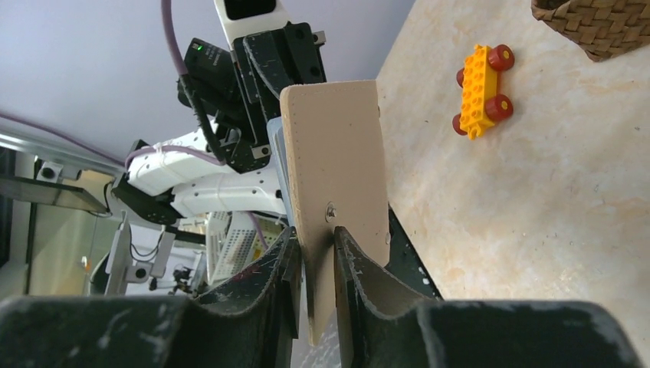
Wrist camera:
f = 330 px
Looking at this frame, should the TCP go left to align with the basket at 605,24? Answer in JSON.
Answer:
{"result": false}
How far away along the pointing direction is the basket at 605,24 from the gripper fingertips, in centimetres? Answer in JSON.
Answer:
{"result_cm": 16.4}
